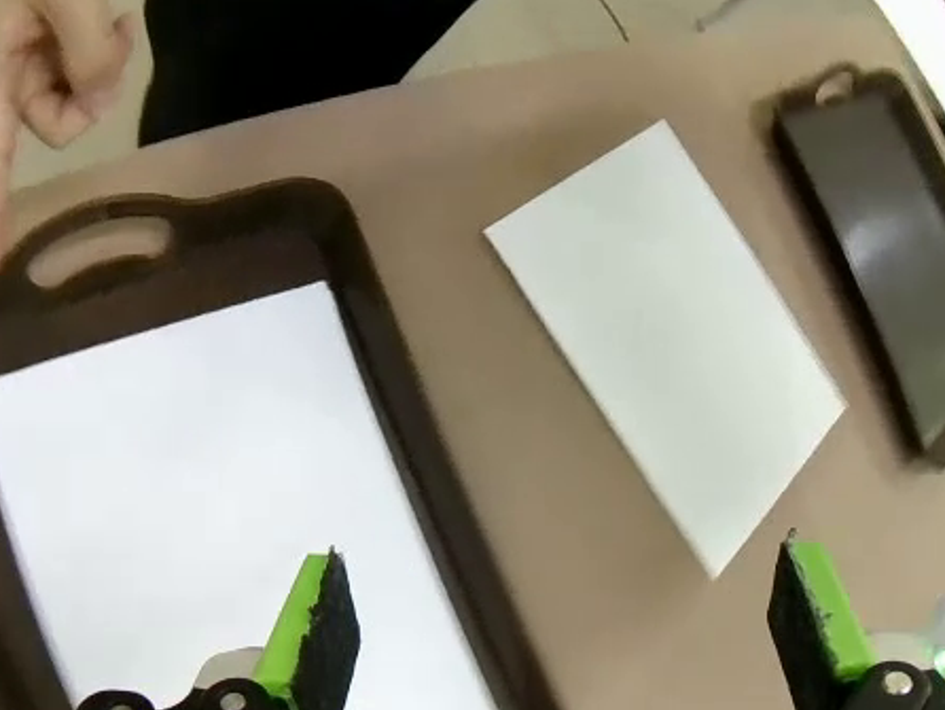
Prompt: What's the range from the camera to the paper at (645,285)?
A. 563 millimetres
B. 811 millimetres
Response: A

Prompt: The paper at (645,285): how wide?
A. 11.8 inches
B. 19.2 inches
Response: A

